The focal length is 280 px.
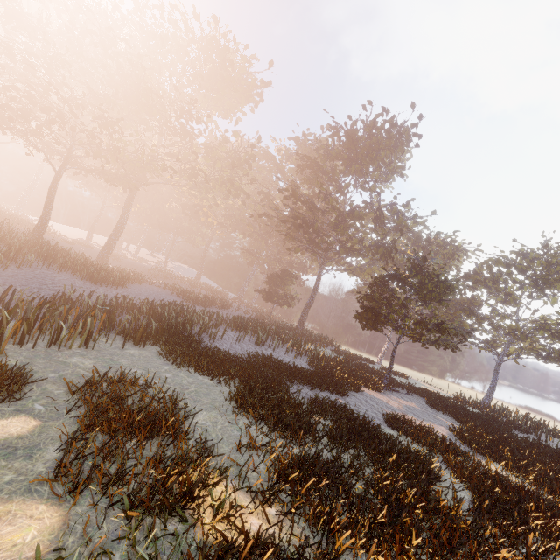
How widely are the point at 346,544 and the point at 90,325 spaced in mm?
9294

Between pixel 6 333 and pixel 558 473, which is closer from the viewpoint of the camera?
pixel 6 333

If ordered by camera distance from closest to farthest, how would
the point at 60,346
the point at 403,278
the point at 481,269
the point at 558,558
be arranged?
the point at 558,558
the point at 60,346
the point at 403,278
the point at 481,269

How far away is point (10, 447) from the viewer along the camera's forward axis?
417 cm

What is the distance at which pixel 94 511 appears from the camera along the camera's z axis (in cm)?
361

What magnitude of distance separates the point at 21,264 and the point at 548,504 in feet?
94.7

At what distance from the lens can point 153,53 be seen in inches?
1233

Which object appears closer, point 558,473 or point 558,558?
point 558,558

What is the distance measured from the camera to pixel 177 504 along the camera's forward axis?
3.89 m

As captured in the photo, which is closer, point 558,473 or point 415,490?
point 415,490

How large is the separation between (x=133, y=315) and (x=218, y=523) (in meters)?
11.0

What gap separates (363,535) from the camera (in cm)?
463

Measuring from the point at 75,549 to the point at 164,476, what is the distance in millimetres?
1280

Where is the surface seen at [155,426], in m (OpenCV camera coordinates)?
(-2.62, 3.08, 5.88)

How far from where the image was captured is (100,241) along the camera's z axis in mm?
70875

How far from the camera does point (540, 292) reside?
94.9 ft

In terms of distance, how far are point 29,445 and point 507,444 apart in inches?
653

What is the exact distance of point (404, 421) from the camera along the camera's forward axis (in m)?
11.9

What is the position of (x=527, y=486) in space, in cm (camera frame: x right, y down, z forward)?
(814, 681, 922)

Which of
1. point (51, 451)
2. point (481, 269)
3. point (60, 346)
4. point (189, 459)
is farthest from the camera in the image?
point (481, 269)

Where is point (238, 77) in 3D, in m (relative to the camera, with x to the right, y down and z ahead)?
(-5.76, -28.06, 38.78)

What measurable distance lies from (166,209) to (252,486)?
6561 centimetres

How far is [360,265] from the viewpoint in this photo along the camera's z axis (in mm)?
35938
